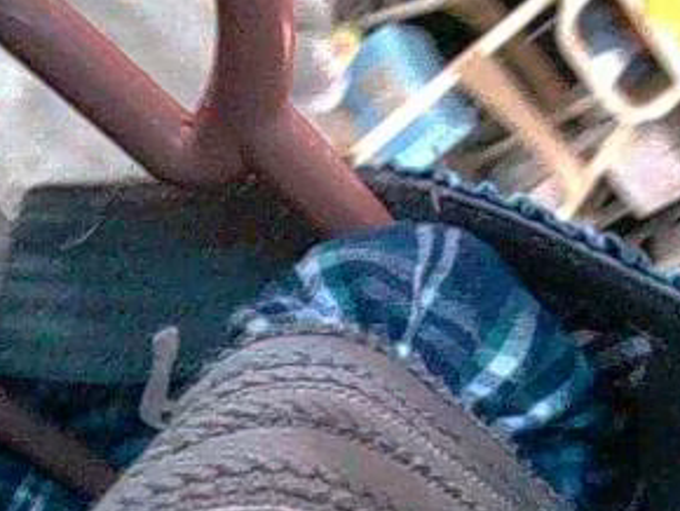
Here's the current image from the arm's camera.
point (x=526, y=378) depth (from camera) - 0.10 metres
camera depth of point (x=481, y=451) - 0.08 metres
range to point (x=570, y=453) - 0.10 metres
sensor-to-point (x=374, y=359) distance - 0.08 metres
